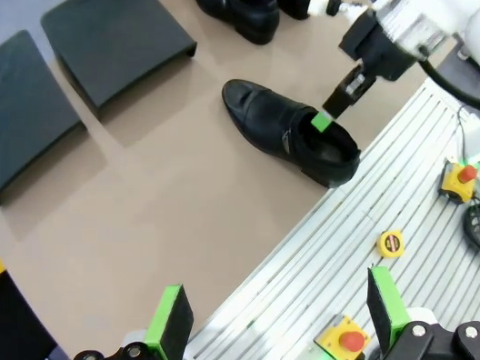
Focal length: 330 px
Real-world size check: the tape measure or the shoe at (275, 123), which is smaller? the tape measure
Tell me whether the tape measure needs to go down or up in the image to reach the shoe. up
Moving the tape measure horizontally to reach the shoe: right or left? left
